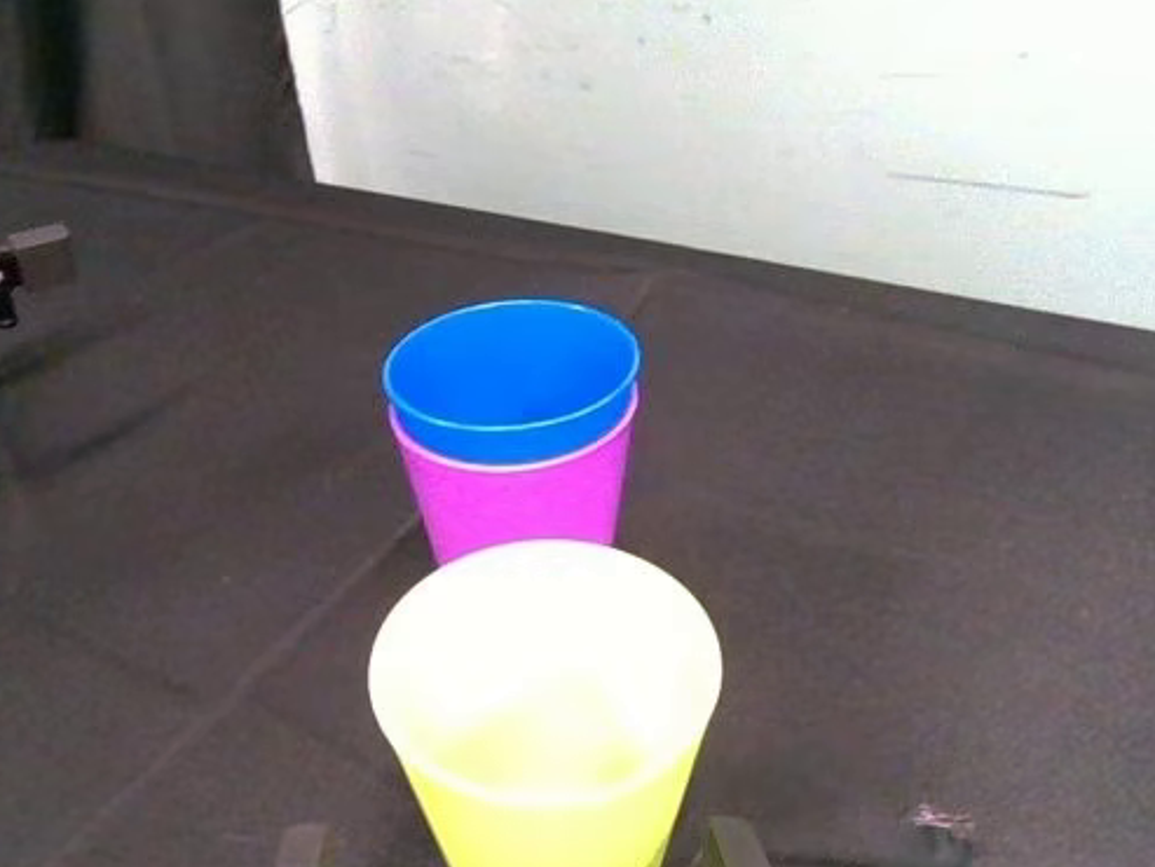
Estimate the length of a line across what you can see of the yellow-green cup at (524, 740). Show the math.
Real size ≈ 5.8 cm
Opposite edges: (371, 689), (682, 793)
Size in the image = √((682 − 371)² + (793 − 689)²) = 328 px
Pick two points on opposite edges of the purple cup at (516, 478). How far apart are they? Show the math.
Real size ≈ 5.5 cm
Opposite edges: (412, 487), (624, 469)
Size in the image = √((624 − 412)² + (487 − 469)²) = 213 px
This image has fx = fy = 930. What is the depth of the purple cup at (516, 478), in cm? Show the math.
Distance = focal length × real size / size in the image = 930 × 5.5 / 213 = 24.0 cm
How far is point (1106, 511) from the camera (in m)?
0.301
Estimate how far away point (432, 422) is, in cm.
21.5
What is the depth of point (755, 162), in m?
0.699
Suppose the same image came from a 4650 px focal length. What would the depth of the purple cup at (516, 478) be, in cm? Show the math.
Distance = focal length × real size / size in the image = 4650 × 5.5 / 213 = 120.1 cm
